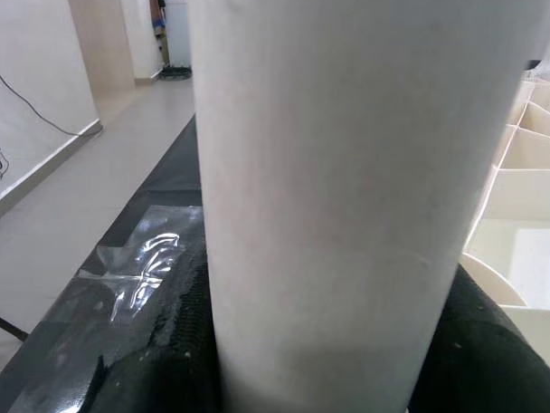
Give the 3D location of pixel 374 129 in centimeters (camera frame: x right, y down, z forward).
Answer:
(1.3, -1.0, 4.8)

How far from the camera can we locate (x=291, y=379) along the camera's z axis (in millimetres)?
57

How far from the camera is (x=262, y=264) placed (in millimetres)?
52

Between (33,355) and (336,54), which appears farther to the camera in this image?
(33,355)

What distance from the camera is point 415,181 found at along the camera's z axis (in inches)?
2.03

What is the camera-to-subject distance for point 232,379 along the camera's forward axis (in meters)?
0.062

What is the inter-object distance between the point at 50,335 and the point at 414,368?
0.689 feet

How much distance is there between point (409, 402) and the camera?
65 millimetres

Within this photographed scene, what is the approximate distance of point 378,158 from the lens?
50mm

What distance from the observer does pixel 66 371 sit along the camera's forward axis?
184 mm

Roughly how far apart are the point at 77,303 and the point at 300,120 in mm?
222

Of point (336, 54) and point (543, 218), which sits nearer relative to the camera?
point (336, 54)

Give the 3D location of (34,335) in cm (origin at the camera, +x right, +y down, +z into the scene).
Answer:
(-13.4, 7.2, 20.8)

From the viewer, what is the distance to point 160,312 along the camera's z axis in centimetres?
6.2

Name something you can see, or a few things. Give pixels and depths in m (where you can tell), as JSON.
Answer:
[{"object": "thick white table leg", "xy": [346, 187], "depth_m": 0.051}, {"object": "ribbed white tabletop underside", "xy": [523, 196]}]

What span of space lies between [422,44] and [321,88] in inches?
0.50

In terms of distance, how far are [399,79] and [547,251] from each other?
0.258 metres

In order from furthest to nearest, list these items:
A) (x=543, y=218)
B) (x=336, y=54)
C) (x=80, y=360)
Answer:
(x=543, y=218) → (x=80, y=360) → (x=336, y=54)
